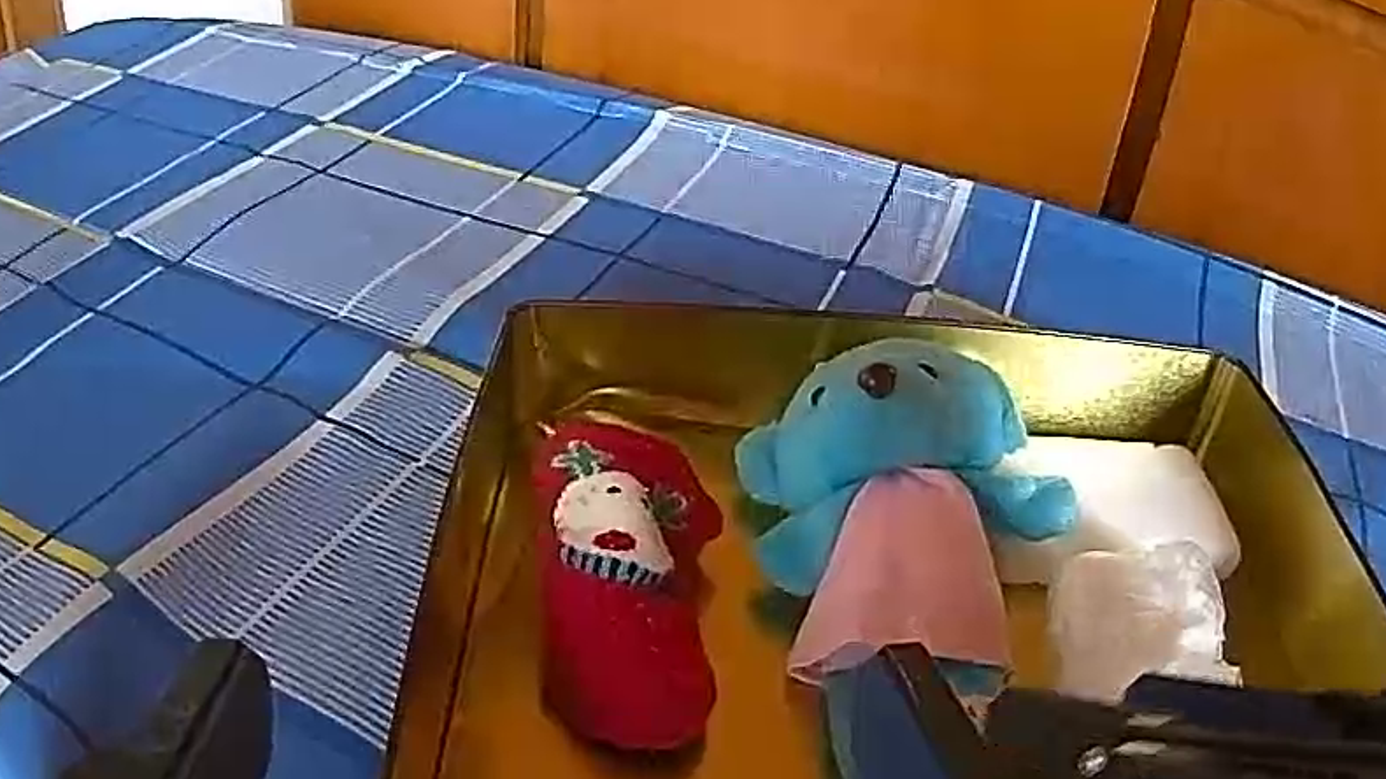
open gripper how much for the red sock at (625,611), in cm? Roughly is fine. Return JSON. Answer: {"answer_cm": 5}
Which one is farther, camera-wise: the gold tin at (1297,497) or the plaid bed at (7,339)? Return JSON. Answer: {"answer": "plaid bed"}
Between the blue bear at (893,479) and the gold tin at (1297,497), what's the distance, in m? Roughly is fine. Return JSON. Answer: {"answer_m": 0.15}
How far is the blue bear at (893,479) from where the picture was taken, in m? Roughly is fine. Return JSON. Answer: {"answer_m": 0.30}
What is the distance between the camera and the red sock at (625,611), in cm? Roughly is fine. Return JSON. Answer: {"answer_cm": 28}
